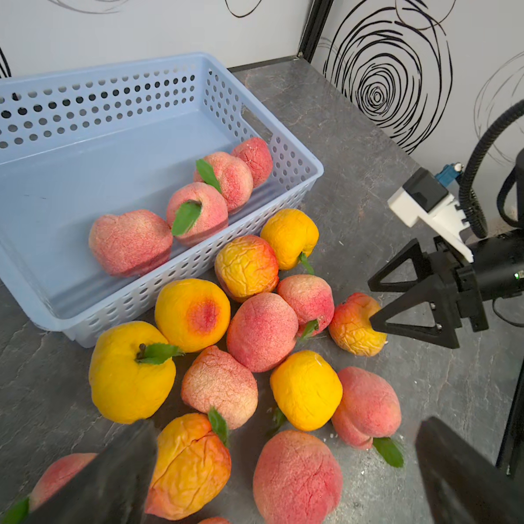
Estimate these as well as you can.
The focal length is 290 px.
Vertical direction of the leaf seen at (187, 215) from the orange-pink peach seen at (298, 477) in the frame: up
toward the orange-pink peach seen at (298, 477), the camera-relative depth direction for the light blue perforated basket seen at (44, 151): closer
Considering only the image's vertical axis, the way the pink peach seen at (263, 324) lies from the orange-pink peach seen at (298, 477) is up.
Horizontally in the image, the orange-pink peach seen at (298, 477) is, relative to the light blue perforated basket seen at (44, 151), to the right.
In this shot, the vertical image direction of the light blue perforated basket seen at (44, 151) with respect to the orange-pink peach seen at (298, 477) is up.
